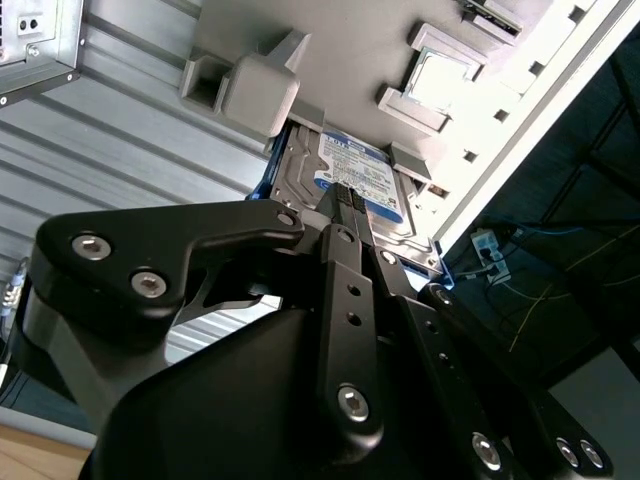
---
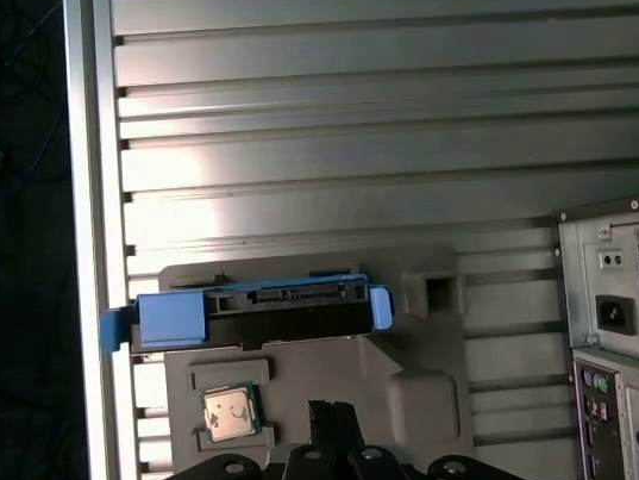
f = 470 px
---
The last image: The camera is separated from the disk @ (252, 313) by 7.6 inches.
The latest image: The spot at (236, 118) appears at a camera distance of 13.9 inches.
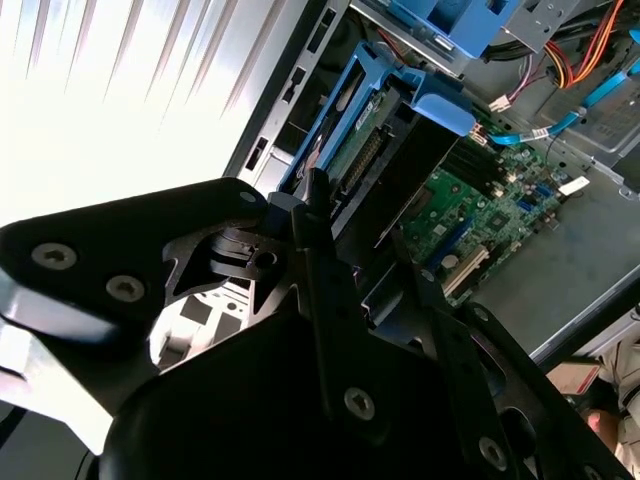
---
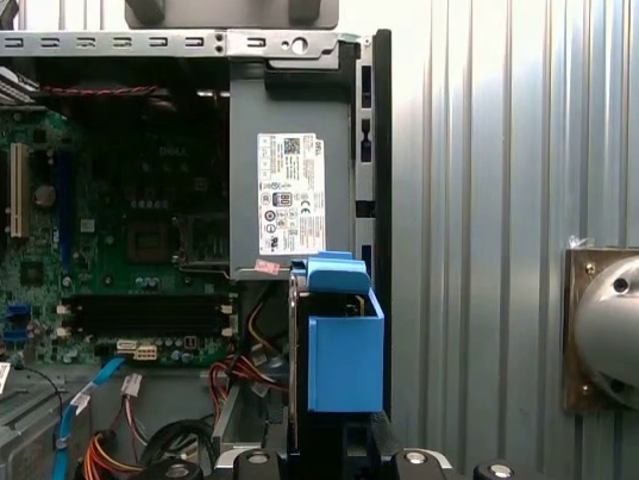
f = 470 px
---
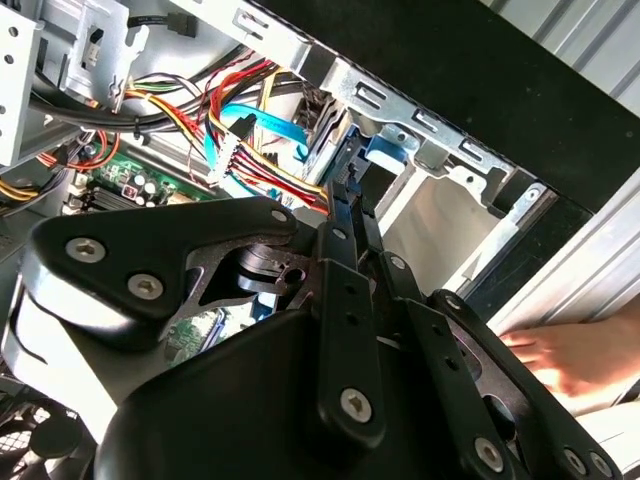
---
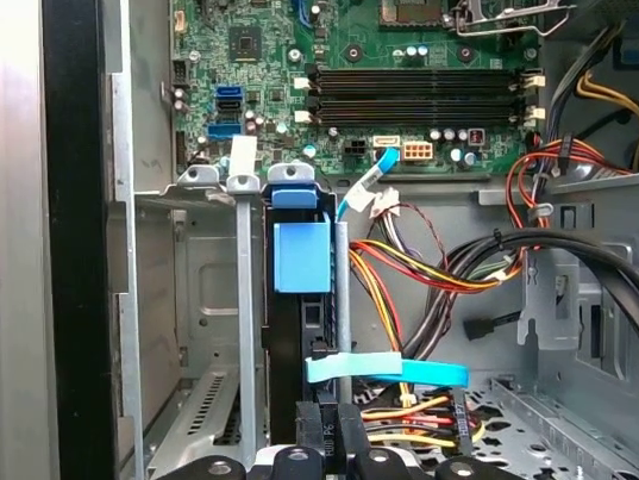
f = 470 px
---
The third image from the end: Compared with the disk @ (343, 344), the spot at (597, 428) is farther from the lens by 14.0 inches.
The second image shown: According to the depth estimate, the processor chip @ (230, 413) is 12.7 inches from the camera.
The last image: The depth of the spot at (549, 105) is 12.8 inches.
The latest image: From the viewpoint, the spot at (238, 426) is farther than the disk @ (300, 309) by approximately 2.5 inches.
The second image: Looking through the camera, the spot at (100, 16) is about 13.7 inches away.
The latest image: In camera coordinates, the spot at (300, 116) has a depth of 11.9 inches.
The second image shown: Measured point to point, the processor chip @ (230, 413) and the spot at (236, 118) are 8.4 inches apart.
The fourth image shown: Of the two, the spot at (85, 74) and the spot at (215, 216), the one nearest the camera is the spot at (85, 74).
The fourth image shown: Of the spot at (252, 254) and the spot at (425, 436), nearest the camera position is the spot at (252, 254).
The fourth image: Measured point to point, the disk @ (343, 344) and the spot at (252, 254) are 7.3 inches apart.
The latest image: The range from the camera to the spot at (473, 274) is 12.5 inches.
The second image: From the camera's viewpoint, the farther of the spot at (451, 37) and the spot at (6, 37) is the spot at (6, 37).
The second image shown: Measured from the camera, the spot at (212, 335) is 7.5 inches away.
